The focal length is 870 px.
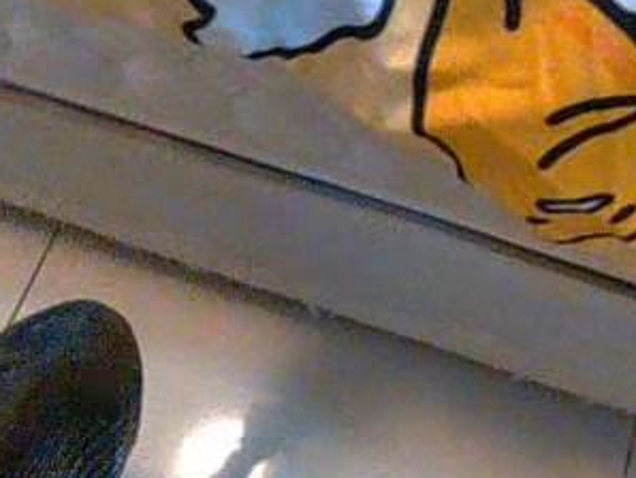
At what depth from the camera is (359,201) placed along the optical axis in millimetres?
525

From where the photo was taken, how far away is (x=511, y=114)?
322 millimetres

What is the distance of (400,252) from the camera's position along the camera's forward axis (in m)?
0.568

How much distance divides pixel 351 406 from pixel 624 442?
0.747 ft

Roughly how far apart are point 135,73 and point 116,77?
0.016 m

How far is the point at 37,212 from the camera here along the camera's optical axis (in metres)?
0.786

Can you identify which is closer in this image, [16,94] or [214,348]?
[16,94]

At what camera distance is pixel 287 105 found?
455 mm

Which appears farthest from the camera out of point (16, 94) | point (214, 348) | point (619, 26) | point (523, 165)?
point (214, 348)

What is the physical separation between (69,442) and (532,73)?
0.261 meters

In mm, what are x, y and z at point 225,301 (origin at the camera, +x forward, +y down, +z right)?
(757, 56, -81)

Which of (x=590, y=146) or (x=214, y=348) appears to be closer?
(x=590, y=146)

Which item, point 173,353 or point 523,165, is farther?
point 173,353

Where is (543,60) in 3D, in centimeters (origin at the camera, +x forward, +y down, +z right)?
(30.4, -6.3, 8.0)

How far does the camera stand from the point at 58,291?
770mm

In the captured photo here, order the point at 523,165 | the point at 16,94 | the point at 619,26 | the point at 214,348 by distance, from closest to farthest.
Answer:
1. the point at 619,26
2. the point at 523,165
3. the point at 16,94
4. the point at 214,348

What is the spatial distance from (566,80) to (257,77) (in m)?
0.185

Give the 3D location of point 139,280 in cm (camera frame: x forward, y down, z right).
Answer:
(77.0, 3.8, -15.8)

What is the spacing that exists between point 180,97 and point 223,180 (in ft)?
0.294

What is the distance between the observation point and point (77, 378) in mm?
86

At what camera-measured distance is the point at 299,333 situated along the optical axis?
0.742m

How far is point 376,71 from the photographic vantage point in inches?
13.20
